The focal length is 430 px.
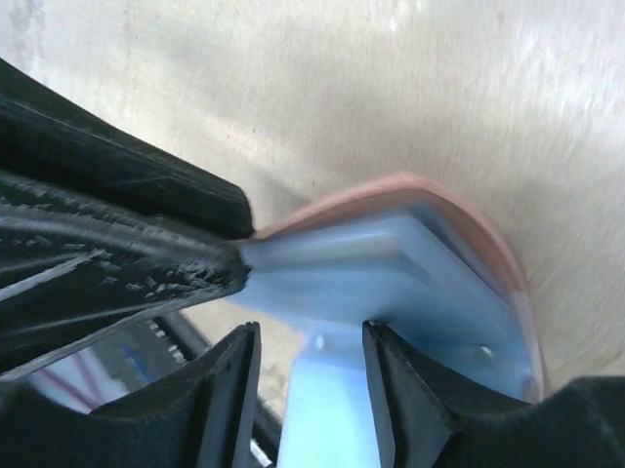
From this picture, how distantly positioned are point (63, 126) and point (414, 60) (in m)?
0.10

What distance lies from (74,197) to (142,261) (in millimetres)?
20

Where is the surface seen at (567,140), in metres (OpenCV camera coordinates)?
(0.064, -0.023, 0.104)

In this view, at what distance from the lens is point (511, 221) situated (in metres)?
0.12

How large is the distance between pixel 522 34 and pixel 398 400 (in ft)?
0.31

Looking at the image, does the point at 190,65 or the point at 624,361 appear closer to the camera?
the point at 624,361

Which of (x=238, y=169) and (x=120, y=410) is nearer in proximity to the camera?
(x=120, y=410)

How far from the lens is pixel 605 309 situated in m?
0.11

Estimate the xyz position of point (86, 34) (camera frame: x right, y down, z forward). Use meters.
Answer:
(-0.151, -0.134, 0.286)

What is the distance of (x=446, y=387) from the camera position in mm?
81

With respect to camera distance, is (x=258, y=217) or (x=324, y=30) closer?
(x=324, y=30)

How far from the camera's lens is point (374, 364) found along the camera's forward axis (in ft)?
0.40

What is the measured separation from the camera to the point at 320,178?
16.6cm

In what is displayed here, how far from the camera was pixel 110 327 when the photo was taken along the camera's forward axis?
109mm

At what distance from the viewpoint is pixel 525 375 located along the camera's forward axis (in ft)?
0.38

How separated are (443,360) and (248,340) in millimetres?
59

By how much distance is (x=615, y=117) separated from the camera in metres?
0.10
